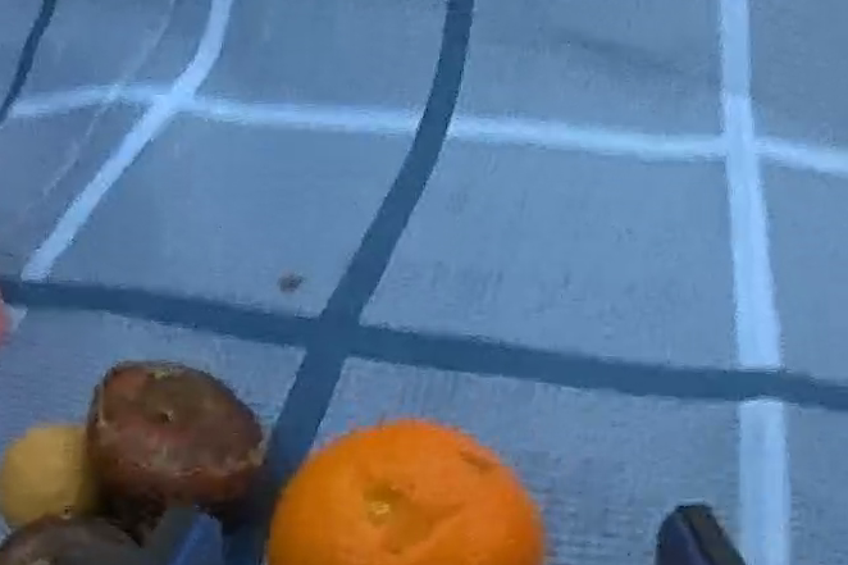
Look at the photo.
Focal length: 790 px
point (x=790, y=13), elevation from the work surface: 1.2 inches
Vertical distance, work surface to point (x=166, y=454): 0.9 inches
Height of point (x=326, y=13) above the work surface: 0.8 inches
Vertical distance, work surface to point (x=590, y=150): 0.0 inches
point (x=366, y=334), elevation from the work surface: 0.0 inches
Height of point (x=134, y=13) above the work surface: 0.8 inches
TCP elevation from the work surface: 0.8 inches
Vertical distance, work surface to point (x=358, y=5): 0.8 inches
